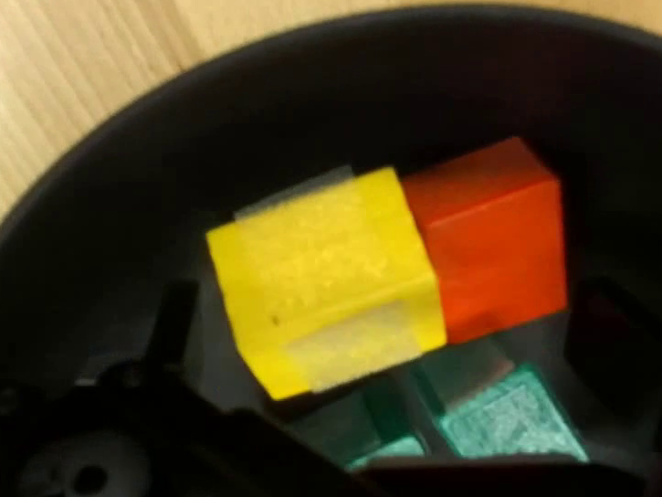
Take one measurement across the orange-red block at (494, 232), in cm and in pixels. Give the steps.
True size ≈ 4.0 cm
Edges: (471, 154), (521, 323)
Apparent size = √((521 − 471)² + (323 − 154)²) = 176 px
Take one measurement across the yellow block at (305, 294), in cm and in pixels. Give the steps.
True size ≈ 4.2 cm
Edges: (230, 320), (425, 254)
Apparent size = √((425 − 230)² + (320 − 254)²) = 206 px
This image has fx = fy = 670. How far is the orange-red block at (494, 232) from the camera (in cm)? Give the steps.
Depth = focal length × true size / apparent size = 670 × 4.0 / 176 = 15.2 cm
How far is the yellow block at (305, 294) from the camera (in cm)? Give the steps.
Depth = focal length × true size / apparent size = 670 × 4.2 / 206 = 13.7 cm
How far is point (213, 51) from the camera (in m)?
0.164
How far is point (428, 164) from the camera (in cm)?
15.9
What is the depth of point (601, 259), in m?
0.162
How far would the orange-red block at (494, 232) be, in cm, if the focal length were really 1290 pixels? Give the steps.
Depth = focal length × true size / apparent size = 1290 × 4.0 / 176 = 29.3 cm
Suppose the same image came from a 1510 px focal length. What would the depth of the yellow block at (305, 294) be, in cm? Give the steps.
Depth = focal length × true size / apparent size = 1510 × 4.2 / 206 = 30.8 cm
